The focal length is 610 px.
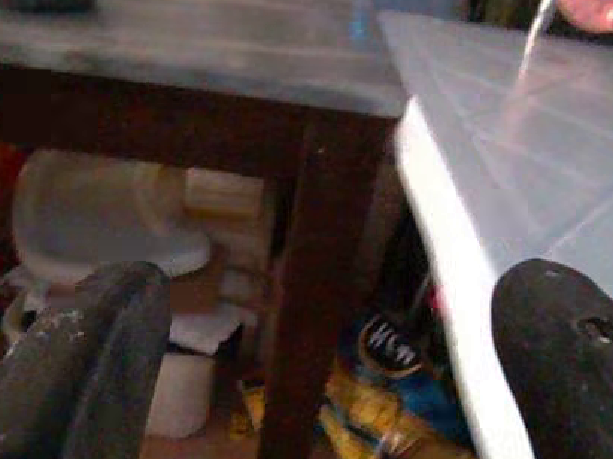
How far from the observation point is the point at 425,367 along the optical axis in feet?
2.920

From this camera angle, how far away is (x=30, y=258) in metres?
0.867

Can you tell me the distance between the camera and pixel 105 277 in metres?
0.087

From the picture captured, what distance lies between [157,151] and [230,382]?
60.9cm

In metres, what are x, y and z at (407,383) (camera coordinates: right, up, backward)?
(0.143, -0.220, -0.859)

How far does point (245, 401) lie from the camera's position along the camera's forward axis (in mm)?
985

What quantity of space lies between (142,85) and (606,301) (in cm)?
41.2

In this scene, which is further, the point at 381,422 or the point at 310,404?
the point at 381,422

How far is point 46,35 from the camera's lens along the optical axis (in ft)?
1.424

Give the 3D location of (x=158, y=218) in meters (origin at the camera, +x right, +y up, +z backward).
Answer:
(-0.238, 0.017, -0.980)

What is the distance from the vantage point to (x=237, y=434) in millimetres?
996

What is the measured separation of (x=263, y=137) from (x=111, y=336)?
15.92 inches

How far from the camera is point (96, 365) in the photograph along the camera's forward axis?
0.068 m

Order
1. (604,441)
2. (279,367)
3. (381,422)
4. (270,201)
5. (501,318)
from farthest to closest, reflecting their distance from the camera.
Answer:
1. (270,201)
2. (381,422)
3. (279,367)
4. (501,318)
5. (604,441)

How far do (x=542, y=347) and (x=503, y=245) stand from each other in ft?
0.609

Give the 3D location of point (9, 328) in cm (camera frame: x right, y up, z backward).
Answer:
(-42.7, -14.3, -85.8)

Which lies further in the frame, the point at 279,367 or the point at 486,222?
the point at 279,367

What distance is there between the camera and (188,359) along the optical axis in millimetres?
867

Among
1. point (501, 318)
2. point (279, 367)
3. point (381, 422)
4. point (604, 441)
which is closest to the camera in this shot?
point (604, 441)

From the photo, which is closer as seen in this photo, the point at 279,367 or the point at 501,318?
the point at 501,318

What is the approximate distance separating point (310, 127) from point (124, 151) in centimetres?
15.2

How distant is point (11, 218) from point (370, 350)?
623mm

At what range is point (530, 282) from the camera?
0.096 m
